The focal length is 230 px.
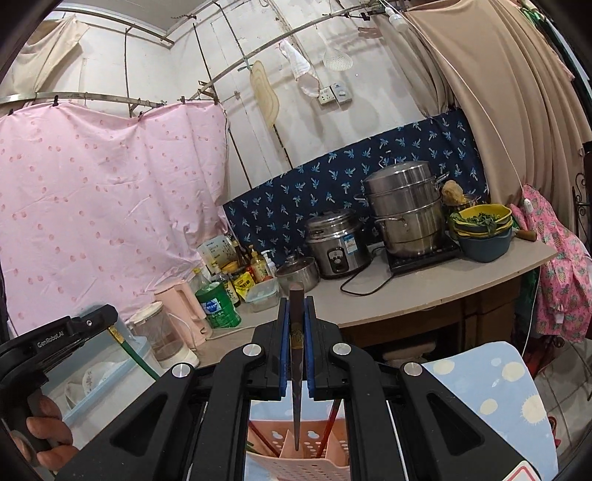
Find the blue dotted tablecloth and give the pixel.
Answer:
(491, 399)

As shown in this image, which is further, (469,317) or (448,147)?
(448,147)

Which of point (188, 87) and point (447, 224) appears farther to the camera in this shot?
point (188, 87)

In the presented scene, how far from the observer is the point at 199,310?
0.725m

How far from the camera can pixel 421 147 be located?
2.997 feet

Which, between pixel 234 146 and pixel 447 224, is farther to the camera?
pixel 234 146

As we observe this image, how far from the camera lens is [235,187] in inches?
54.23

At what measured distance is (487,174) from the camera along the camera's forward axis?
0.734 m

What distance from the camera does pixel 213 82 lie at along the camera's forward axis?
101.3 centimetres

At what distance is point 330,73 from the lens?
1007mm

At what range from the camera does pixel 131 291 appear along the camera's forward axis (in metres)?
0.677

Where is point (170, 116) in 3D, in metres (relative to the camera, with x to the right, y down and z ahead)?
(-0.684, -0.713, 0.944)

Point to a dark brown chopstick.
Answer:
[296,381]

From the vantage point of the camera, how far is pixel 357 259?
925 millimetres

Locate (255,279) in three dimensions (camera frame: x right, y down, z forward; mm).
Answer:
(-216, 158, 1150)

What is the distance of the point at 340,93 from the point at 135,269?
127.8 centimetres

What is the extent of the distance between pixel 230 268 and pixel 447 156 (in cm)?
124.2

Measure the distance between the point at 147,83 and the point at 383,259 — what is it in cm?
174.2

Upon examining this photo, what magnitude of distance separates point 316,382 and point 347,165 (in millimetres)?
1108
